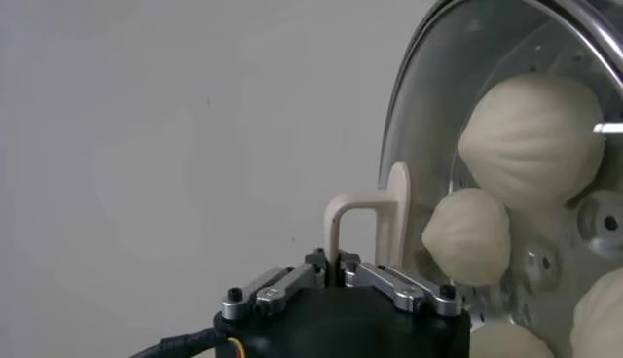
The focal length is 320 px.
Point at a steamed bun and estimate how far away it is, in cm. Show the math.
Location: (531, 147)
Opposite edges: (525, 75), (536, 204)
Span in the image = sqrt((536 - 525)^2 + (204 - 75)^2) = 129 px
Actual span ≈ 7.5 cm
Distance = focal length * actual span / span in the image = 320 * 7.5 / 129 = 18.6 cm
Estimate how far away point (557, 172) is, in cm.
17.0
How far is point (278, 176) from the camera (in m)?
0.526
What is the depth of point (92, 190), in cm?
53.2
